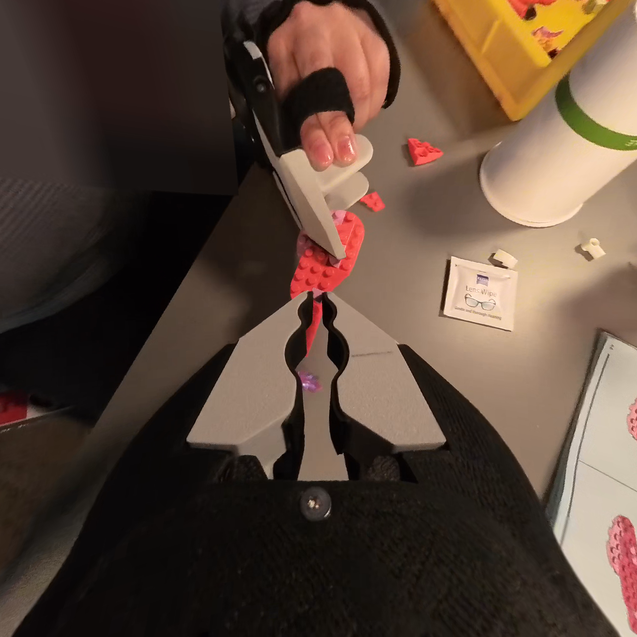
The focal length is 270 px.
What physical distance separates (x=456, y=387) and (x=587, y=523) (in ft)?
0.361

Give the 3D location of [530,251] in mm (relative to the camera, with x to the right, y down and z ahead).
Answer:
(176, -56, 223)

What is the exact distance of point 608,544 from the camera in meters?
0.168

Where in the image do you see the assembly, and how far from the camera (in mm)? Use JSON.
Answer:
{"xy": [324, 272], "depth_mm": 161}

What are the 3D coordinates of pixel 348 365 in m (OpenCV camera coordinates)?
(0.010, 0.015, 0.087)

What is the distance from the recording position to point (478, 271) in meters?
0.216

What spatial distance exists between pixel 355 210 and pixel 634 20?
16.9 centimetres

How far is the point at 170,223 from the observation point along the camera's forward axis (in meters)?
0.322

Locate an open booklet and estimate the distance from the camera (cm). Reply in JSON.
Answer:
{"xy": [603, 431], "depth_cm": 18.9}

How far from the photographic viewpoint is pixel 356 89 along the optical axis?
0.539 ft

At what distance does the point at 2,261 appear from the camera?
19.4cm

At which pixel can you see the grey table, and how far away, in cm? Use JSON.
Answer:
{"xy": [396, 241], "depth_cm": 22.4}

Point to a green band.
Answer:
(591, 129)

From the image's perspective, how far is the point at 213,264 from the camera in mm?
219

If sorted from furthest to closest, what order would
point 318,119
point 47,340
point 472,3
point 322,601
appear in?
point 47,340, point 472,3, point 318,119, point 322,601

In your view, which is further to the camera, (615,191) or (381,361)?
(615,191)

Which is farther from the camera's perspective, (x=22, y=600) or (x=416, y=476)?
(x=22, y=600)

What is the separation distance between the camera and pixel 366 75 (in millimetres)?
163

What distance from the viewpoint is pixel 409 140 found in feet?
0.786

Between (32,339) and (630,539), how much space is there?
524 millimetres

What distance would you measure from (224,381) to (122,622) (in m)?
0.050

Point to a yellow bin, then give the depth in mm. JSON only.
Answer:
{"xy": [517, 31], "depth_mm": 209}

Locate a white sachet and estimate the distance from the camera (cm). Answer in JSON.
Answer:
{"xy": [479, 293], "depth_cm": 21.1}
